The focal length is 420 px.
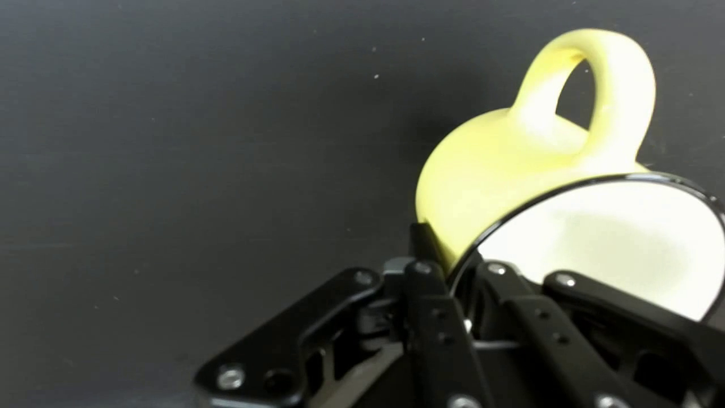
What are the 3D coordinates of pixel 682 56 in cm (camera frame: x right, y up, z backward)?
(16.1, 7.6, -21.1)

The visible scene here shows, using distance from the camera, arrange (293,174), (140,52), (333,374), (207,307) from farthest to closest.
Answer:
(207,307) > (293,174) > (140,52) > (333,374)

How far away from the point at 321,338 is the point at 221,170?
6.03 inches

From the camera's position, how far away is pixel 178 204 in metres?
0.237

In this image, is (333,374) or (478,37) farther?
(478,37)

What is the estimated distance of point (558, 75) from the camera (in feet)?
0.506

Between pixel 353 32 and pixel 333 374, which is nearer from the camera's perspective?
pixel 333 374

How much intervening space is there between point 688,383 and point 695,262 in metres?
0.076

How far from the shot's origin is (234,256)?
0.857ft

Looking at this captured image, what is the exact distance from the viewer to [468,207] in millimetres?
142

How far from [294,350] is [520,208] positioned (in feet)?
0.250

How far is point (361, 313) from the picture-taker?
0.377 ft

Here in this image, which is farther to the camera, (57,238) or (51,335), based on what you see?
(51,335)

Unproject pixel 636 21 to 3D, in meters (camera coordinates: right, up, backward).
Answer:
(0.130, 0.088, -0.200)

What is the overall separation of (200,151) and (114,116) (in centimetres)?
4.3

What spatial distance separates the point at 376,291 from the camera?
4.65 inches

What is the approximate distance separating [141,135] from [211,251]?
3.16 inches

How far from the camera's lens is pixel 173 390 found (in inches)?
13.03

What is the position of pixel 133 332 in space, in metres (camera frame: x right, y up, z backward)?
(-0.163, -0.089, -0.292)

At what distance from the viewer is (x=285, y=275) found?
0.895 ft

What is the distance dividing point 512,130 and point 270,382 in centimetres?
12.4

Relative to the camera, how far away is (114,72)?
0.195m

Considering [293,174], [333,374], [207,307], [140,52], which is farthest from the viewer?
[207,307]
